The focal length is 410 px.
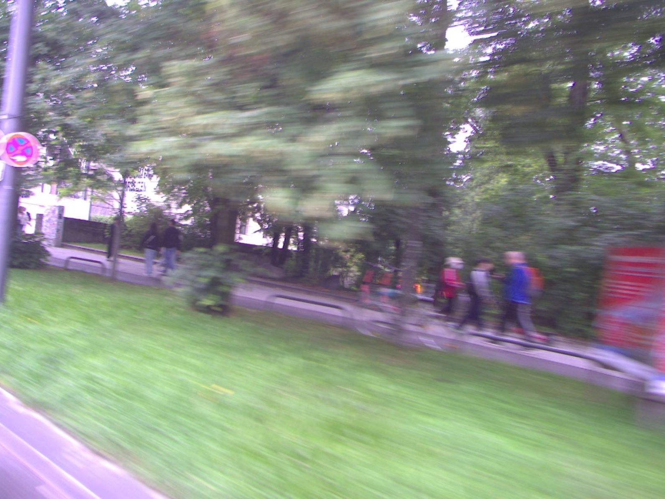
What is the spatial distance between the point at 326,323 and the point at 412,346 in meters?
1.71

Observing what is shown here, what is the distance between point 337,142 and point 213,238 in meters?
18.5

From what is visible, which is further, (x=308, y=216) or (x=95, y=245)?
(x=95, y=245)

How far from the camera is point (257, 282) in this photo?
14043 millimetres

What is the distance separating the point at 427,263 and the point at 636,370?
8586 mm

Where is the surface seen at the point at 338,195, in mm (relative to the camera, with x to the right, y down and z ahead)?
(43, -375, 2988)

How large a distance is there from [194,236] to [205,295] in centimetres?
1464

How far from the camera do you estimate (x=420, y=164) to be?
12.7ft

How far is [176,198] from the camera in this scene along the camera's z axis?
1868 centimetres

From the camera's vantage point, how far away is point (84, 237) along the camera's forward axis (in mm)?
22033

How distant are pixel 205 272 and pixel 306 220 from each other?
3592 mm

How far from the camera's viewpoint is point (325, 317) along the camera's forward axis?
28.7 ft

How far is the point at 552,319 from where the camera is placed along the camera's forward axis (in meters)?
13.1

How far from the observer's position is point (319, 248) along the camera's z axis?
13756mm

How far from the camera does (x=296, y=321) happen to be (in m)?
7.25

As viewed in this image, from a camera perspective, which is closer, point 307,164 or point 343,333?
point 307,164

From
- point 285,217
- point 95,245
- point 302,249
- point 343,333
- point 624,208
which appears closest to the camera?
point 285,217

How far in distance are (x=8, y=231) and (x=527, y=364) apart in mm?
7628

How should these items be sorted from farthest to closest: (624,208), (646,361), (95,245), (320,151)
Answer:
(95,245)
(624,208)
(646,361)
(320,151)

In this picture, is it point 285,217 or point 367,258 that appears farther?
point 367,258

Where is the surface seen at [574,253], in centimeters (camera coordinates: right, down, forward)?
(614, 9, 1083)

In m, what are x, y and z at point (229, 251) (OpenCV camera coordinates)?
(-1.73, 0.03, 6.79)

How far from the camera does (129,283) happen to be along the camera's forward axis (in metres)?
9.97
